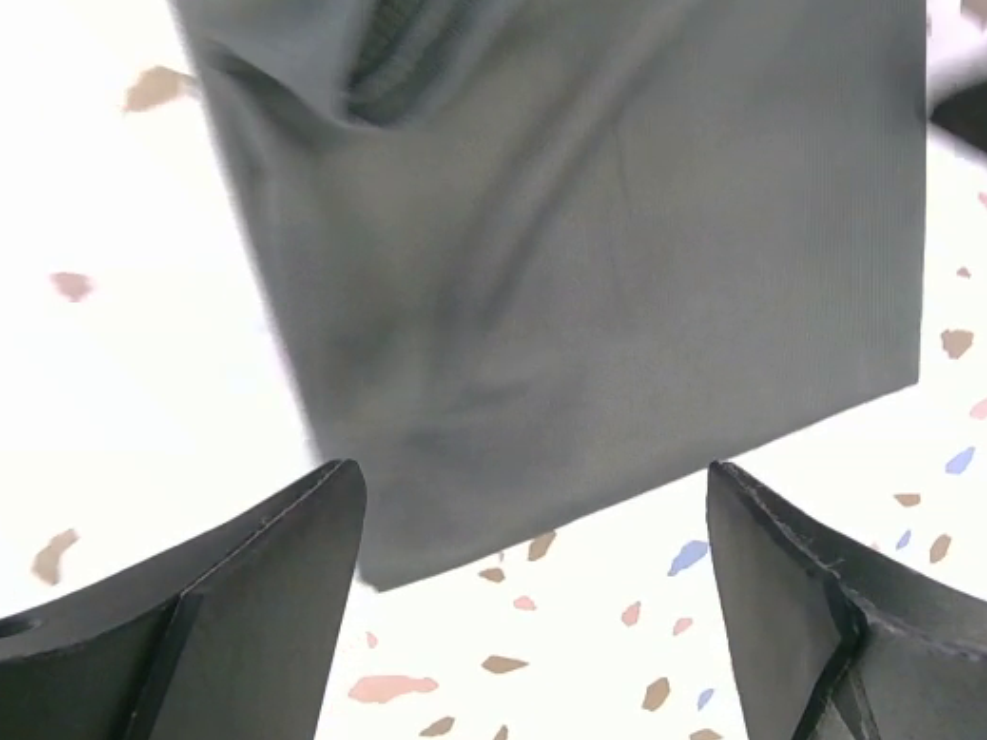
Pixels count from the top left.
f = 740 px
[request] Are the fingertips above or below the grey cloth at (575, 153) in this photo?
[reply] Below
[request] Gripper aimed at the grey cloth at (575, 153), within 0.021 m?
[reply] Yes
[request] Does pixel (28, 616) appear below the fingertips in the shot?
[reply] Yes
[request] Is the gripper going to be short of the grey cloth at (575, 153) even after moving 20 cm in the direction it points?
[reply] No
